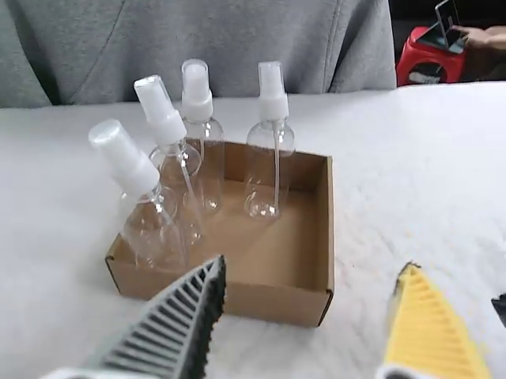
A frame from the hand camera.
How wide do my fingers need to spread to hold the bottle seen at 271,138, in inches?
1.7
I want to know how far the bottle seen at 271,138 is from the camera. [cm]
29.9
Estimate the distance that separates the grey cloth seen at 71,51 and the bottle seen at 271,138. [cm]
31.7
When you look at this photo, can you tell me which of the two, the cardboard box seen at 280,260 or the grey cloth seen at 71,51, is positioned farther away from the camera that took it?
grey cloth
